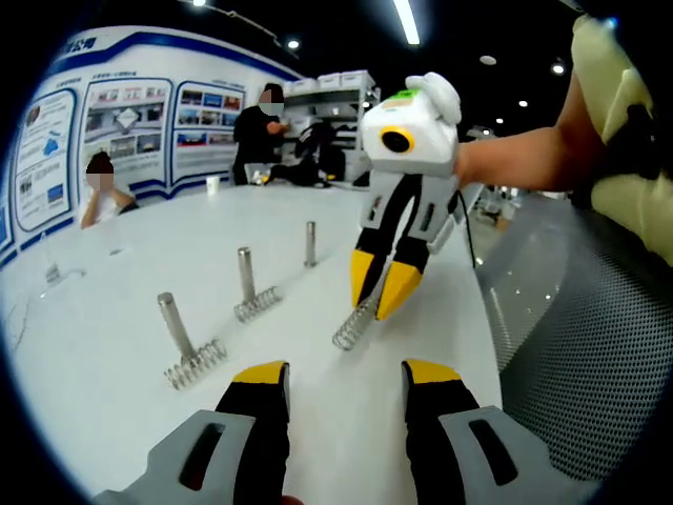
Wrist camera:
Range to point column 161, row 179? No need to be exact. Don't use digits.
one hundred fifty-one centimetres
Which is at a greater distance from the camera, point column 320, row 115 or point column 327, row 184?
point column 320, row 115
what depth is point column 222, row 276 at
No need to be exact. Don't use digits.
twenty-four centimetres
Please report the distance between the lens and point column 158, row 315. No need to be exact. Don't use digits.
sixteen centimetres
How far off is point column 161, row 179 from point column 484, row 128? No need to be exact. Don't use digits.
five hundred eighty-one centimetres
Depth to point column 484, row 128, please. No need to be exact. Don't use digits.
three hundred sixty-five centimetres
